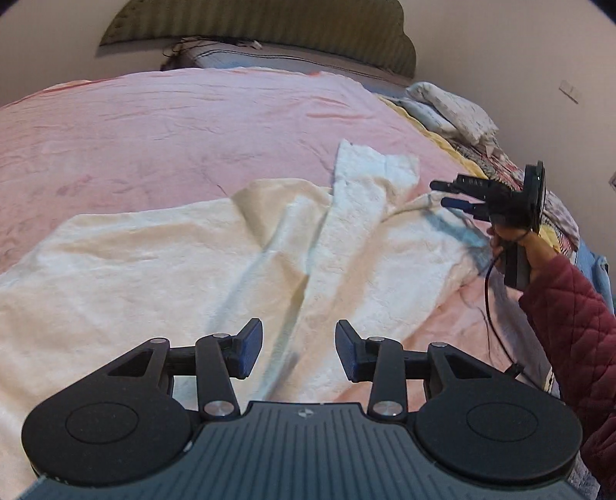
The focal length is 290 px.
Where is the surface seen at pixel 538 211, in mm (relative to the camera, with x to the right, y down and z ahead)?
(301, -60, 275)

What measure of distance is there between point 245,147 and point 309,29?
1.397 meters

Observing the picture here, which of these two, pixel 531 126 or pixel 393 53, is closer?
pixel 531 126

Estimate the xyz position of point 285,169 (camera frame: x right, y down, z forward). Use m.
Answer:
(-0.027, -0.122, 0.380)

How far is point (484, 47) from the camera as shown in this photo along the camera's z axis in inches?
50.99

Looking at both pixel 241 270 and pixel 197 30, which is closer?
pixel 241 270

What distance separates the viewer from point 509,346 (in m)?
0.292

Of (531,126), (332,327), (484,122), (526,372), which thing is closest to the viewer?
(332,327)

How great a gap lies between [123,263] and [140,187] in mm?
123

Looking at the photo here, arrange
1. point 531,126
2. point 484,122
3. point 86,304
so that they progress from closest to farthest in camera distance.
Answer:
point 86,304
point 484,122
point 531,126

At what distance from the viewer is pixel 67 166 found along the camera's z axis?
262 millimetres

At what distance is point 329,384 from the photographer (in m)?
0.200

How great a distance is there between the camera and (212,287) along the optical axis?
0.224m

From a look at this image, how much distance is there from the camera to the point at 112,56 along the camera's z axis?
2.709 feet

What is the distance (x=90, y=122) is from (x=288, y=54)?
4.017 ft

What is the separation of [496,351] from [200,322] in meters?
0.329

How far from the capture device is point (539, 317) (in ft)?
0.898

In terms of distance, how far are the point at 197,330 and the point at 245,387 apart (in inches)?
2.16

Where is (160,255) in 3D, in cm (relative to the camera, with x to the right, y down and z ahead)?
(-12.2, -0.2, 22.1)

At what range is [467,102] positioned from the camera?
0.940 meters

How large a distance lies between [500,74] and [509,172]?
109.5 cm

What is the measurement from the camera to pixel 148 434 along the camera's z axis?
1.81 inches

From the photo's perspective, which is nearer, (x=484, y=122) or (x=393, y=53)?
(x=484, y=122)
